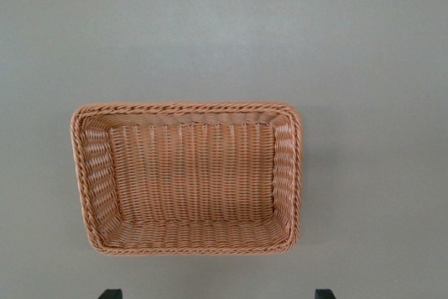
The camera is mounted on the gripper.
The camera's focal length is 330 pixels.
**What is the real-world size of the brown basket at 188,109 at its longest? Roughly is fine.**
My estimate is 34 cm.

**Could you tell me whether the brown basket at 188,109 would fit into a gap 60 cm wide? Reply YES or NO.**
YES

**What's the camera's distance to the brown basket at 188,109? Roughly is fine.**
It's 47 cm away.

